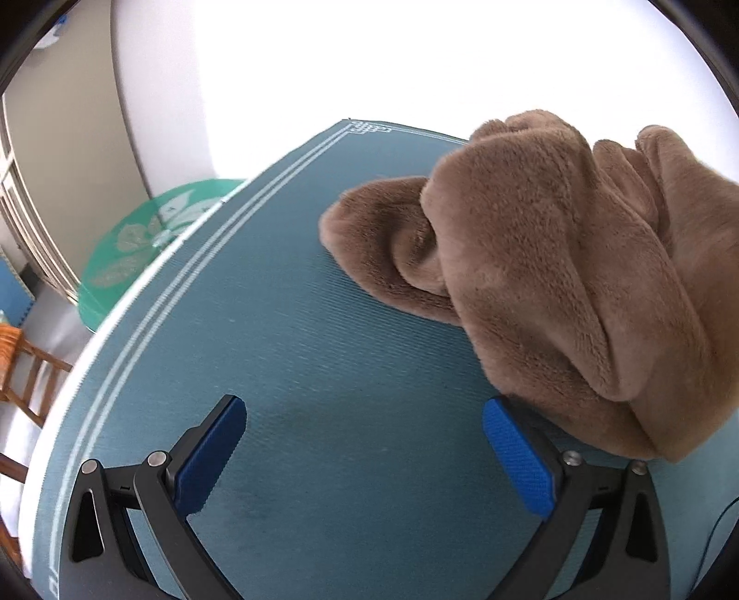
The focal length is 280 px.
farther target (the spot at column 396, row 537, the spot at column 362, row 326): the spot at column 362, row 326
extra depth of the spot at column 276, row 336 over the spot at column 507, row 399: 4 centimeters
camera range to the spot at column 535, row 497: 6 centimeters
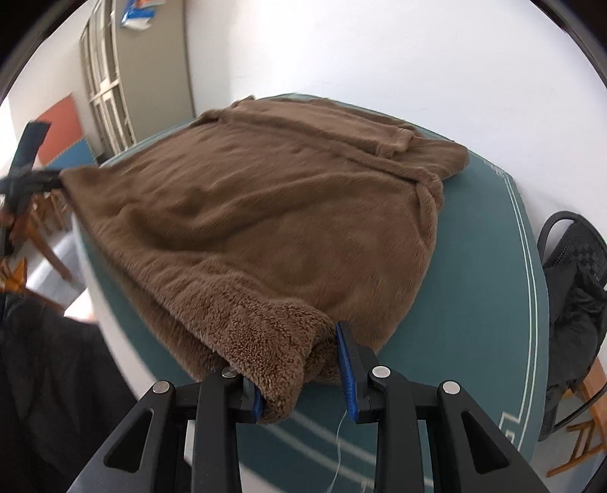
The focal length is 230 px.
farther target (the spot at column 467, row 308, the spot at column 413, row 212): the spot at column 413, row 212
extra depth of the spot at column 381, row 165 over the spot at column 435, row 398: 19 centimeters
camera range to the spot at column 346, row 174: 23 centimeters
